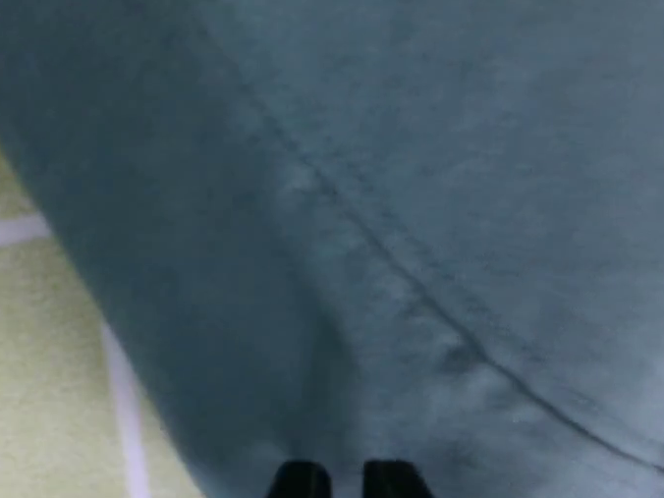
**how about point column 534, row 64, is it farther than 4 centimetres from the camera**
Yes

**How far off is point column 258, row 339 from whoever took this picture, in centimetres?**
11.4 centimetres

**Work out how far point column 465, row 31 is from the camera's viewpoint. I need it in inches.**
4.1 inches

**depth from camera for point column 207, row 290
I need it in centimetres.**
11.0 centimetres

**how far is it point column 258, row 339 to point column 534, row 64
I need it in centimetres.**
4.8 centimetres

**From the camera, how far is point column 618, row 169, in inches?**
4.6 inches

